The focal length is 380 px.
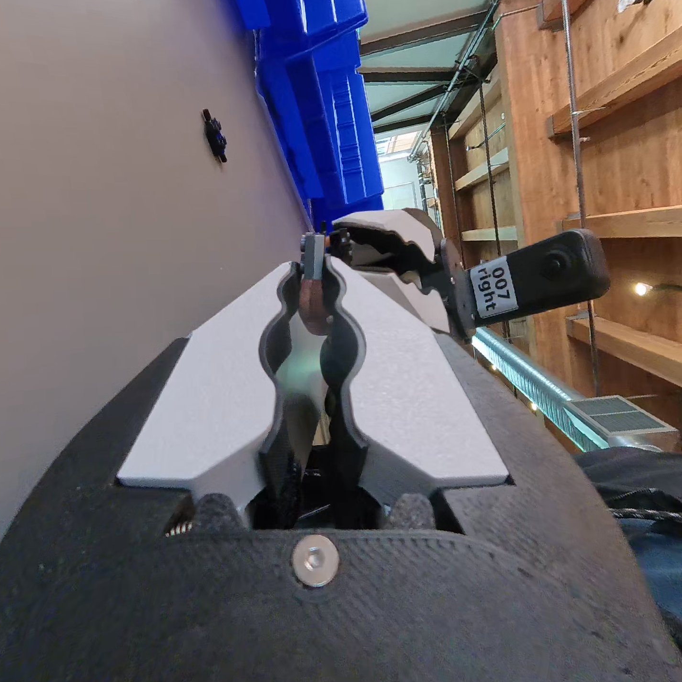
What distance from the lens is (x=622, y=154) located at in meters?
3.83

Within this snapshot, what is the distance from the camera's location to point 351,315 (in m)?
0.10

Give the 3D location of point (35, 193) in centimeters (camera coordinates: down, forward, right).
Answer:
(-3.5, 8.3, -7.3)

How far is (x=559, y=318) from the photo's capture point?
478.6 cm

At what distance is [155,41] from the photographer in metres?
0.15

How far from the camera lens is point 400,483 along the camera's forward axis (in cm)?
7.1

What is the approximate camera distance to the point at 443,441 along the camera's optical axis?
74mm

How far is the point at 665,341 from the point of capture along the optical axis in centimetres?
375.6

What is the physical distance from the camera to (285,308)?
103mm

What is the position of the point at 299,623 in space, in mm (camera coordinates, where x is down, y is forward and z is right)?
(33, 49, -5)

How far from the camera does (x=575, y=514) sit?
65mm

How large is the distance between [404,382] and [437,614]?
42 mm

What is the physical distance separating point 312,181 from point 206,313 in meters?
0.34

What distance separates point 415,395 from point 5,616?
7.0 centimetres

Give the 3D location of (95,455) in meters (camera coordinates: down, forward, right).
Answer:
(0.020, 0.067, -0.044)

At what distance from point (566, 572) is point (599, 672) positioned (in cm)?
1.2
